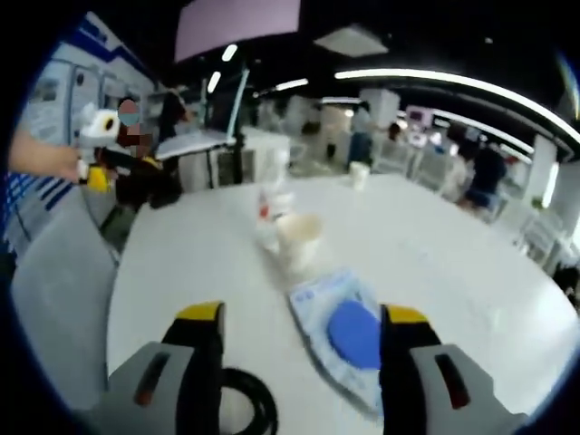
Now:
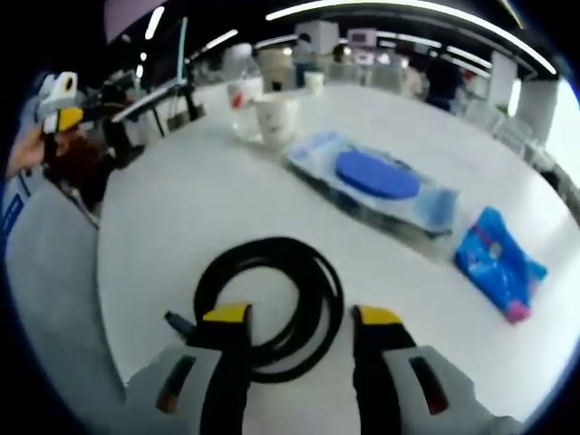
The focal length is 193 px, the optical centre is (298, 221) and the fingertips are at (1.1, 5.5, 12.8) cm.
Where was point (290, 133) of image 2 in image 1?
[304, 265]
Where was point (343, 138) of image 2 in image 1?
[352, 281]
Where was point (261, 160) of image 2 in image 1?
[269, 286]
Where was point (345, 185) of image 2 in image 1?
[327, 346]
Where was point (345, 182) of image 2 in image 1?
[329, 342]
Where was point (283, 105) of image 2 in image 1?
[301, 244]
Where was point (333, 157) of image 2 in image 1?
[333, 307]
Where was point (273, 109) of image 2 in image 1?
[291, 244]
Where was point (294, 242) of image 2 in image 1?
[263, 389]
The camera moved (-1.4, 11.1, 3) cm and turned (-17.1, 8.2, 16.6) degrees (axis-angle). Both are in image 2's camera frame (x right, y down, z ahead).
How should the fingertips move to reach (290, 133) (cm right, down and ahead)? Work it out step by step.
In image 1: (304, 265)
Lens distortion: too large to triangulate
Estimated depth ≈ 26.6 cm
Right of the camera ≈ -1.2 cm
Down from the camera ≈ -13.1 cm
Offset = (right, down, depth) - fingertips = (-1.2, -13.1, 26.6) - (1.1, 5.5, 12.8) = (-2.3, -18.6, 13.8) cm
Between the fingers? no
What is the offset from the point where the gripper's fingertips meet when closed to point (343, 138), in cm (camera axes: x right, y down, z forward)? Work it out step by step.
In image 1: (352, 281)
Lens distortion: too large to triangulate
Estimated depth ≈ 26.6 cm
Right of the camera ≈ 6.7 cm
Down from the camera ≈ -12.6 cm
Offset = (right, down, depth) - fingertips = (6.7, -12.6, 26.6) - (1.1, 5.5, 12.8) = (5.6, -18.1, 13.8) cm
Between the fingers? no
